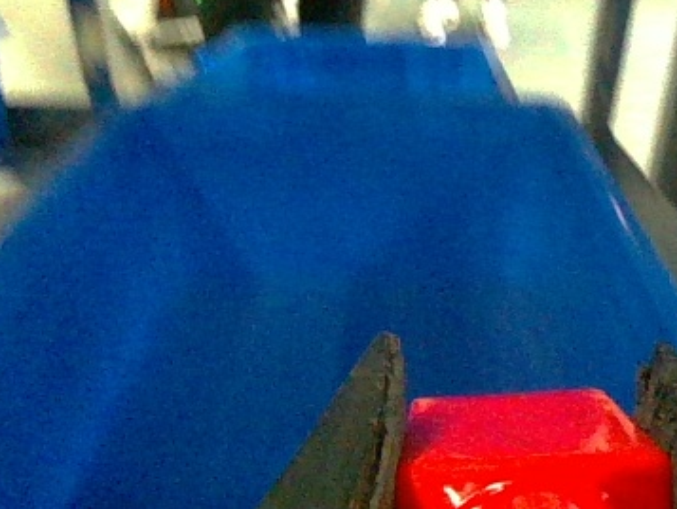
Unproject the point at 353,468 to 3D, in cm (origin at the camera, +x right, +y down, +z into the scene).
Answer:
(0.2, 2.1, 7.6)

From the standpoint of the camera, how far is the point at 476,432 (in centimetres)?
8.7

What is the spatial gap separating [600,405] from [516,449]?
1.7 cm

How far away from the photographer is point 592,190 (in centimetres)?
44.2

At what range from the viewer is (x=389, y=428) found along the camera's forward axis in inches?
3.23

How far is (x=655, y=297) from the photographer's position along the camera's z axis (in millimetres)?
335

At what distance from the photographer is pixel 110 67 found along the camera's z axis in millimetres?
1031

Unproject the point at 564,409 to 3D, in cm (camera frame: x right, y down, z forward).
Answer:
(2.7, 1.9, 9.0)

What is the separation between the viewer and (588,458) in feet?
0.260

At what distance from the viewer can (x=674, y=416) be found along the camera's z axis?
0.080m

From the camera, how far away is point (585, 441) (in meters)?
0.082

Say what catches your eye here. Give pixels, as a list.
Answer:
- dark blue crate (201,293)

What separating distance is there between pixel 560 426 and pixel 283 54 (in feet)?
3.184
